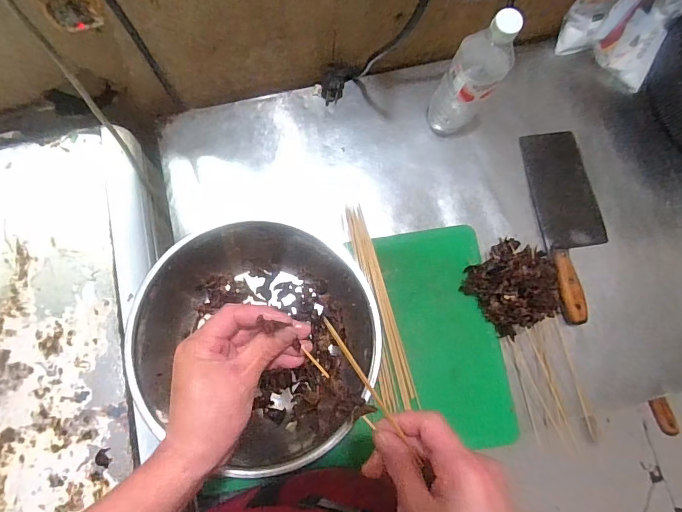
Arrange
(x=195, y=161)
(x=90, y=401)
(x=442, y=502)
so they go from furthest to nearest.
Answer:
(x=195, y=161)
(x=90, y=401)
(x=442, y=502)

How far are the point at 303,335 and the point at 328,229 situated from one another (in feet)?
1.086

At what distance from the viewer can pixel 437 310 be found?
663 millimetres

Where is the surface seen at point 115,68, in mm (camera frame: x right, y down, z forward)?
(-319, -264, 581)

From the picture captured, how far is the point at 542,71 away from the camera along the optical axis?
76.4cm

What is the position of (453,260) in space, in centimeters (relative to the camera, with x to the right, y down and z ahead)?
(17.1, 0.6, 66.6)

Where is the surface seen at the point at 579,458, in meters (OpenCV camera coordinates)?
(0.807, 0.688, 1.518)

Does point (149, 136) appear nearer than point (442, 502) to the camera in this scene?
No

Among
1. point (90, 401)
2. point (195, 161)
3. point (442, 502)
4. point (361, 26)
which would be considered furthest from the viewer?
point (195, 161)

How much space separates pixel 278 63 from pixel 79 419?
577mm

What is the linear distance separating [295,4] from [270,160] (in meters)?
0.236

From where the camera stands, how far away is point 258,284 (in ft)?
2.111

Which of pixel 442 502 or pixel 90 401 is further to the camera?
pixel 90 401

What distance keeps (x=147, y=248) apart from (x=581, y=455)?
159.6cm

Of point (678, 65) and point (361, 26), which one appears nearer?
point (361, 26)

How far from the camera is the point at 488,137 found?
0.727m

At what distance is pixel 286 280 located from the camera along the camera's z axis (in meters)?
0.645

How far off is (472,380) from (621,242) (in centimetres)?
33.7

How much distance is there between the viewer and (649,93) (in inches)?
29.25

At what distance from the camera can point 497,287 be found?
63.9cm

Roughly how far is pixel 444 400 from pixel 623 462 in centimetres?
124.2

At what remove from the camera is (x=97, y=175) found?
22.98 inches

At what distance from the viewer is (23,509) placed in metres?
0.506
